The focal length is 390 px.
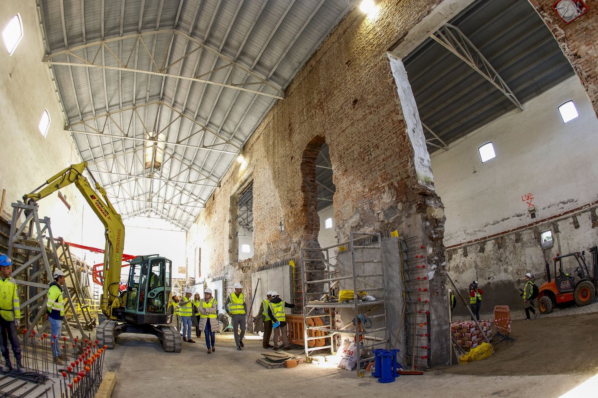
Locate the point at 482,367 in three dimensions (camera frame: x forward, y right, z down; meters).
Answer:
(6.77, 3.17, 2.92)

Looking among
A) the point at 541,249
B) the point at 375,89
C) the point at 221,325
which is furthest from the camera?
the point at 221,325

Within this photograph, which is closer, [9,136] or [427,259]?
[427,259]

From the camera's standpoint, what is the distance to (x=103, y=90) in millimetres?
16492

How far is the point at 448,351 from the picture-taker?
7.57 m

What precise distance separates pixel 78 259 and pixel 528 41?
21877 mm

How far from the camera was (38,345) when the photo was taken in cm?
777

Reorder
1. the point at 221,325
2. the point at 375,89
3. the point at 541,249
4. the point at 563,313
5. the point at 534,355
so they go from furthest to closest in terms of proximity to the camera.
the point at 221,325
the point at 541,249
the point at 563,313
the point at 375,89
the point at 534,355

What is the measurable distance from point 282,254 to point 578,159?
35.4ft

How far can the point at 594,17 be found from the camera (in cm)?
583

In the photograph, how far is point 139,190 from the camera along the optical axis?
29.5 meters

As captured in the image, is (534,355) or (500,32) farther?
(500,32)

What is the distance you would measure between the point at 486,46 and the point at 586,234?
23.4 ft

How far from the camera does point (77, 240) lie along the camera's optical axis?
20.5 m

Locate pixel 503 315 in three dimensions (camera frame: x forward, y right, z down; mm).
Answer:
(8919, 4645, 2658)

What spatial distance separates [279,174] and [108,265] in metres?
6.58

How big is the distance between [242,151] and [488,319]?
493 inches

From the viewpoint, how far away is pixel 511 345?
8.16 m

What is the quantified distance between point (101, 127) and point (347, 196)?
14650 mm

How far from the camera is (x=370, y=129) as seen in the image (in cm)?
960

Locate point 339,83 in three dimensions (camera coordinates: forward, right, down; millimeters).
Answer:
(11121, 1147, -3299)

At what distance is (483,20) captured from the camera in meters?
12.3

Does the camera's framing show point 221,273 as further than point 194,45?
Yes
